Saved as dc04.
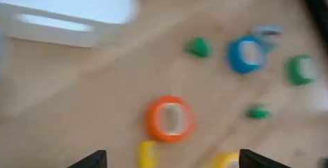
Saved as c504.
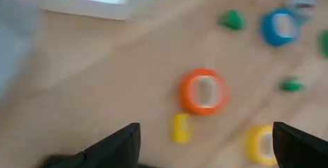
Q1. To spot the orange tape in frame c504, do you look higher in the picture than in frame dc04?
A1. yes

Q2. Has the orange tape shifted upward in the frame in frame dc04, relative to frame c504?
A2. no

